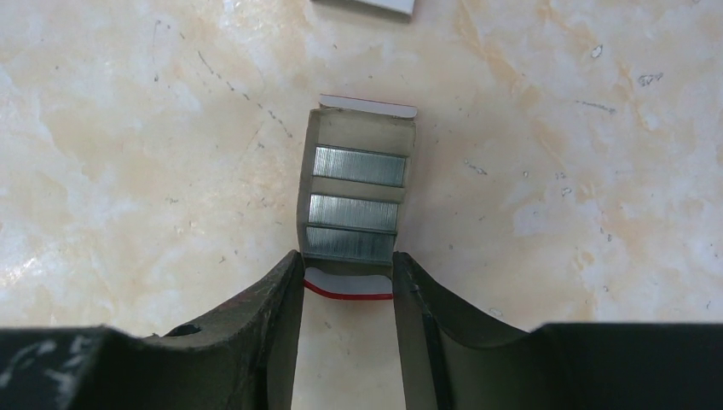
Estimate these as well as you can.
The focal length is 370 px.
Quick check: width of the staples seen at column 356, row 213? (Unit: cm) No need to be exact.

1

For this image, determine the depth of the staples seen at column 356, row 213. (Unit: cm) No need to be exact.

14

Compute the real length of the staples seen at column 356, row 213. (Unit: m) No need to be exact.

0.03

